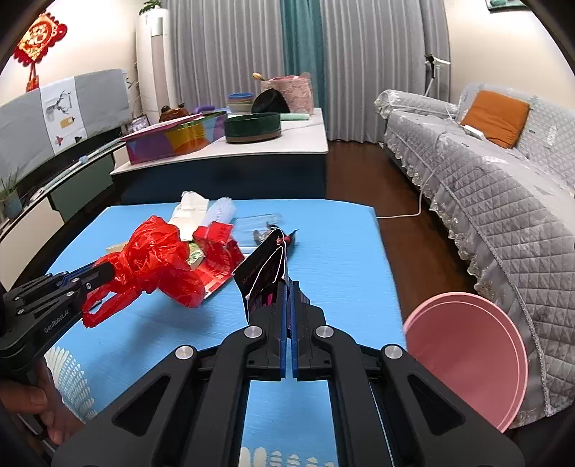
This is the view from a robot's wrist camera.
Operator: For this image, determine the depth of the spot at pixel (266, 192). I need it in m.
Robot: 0.440 meters
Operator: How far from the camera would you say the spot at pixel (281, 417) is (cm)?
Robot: 14.2 centimeters
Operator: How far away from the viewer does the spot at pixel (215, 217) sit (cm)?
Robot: 33.2 centimeters
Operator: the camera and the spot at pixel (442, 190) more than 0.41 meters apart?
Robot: yes
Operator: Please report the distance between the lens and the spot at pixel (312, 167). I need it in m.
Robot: 0.399 meters
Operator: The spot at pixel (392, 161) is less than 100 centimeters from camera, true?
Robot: no
